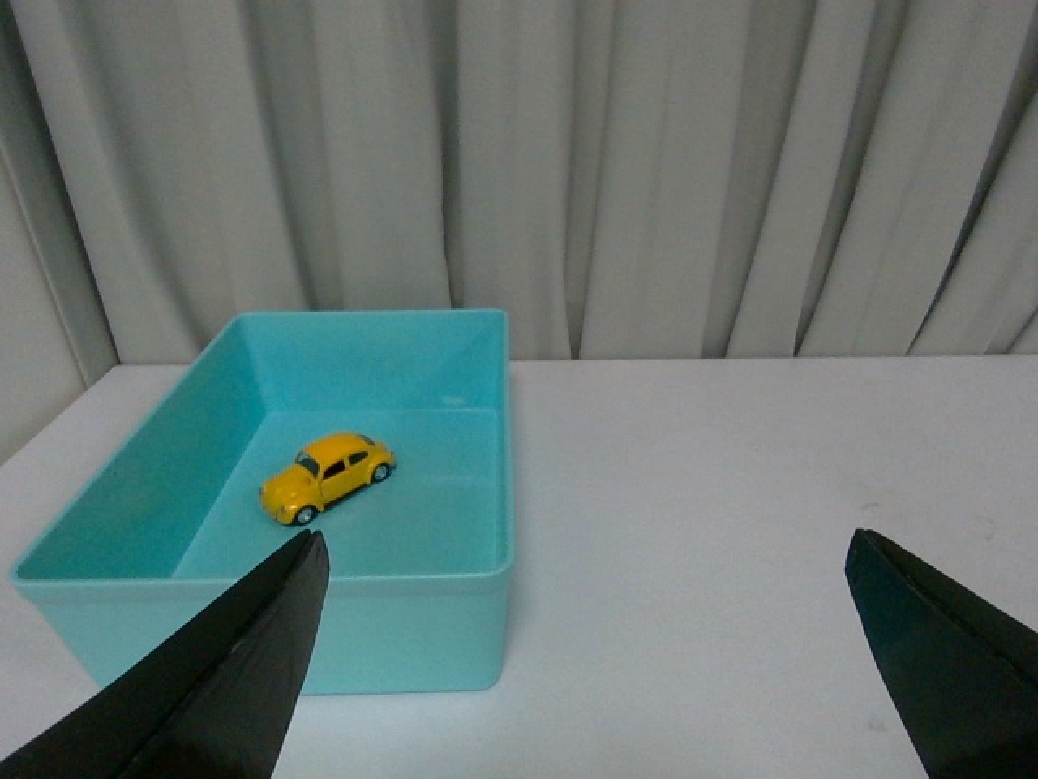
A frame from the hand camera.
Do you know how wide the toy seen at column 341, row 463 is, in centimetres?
The toy seen at column 341, row 463: about 4.4cm.
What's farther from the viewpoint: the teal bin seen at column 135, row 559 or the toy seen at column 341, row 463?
The toy is further.
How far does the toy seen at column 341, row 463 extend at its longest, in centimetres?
It comes to about 9.2cm.
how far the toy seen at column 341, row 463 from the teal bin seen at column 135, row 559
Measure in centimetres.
About 13.9cm apart.
